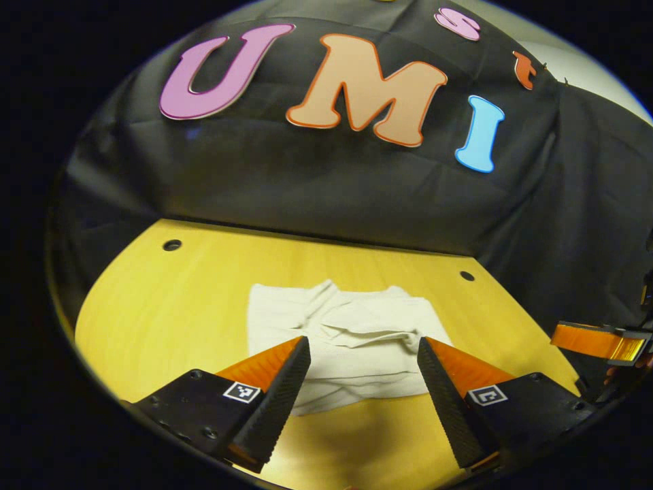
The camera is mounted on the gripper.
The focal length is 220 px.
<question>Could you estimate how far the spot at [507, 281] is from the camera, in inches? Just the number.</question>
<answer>24.0</answer>
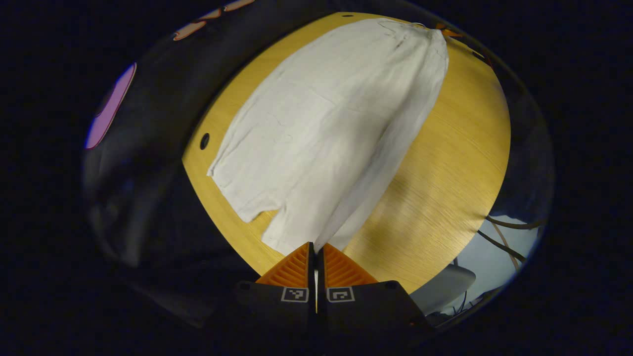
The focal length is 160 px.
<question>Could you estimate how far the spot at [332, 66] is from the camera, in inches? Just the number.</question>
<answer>7.8</answer>
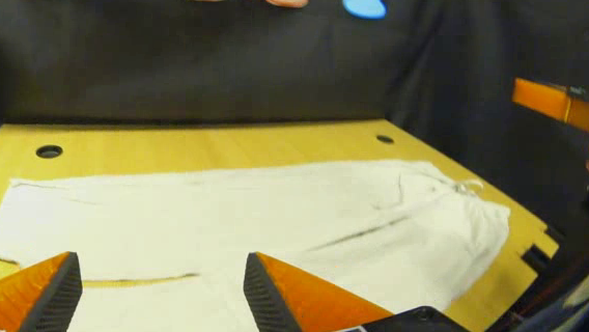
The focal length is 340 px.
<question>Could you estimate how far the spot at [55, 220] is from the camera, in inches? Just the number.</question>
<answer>14.1</answer>
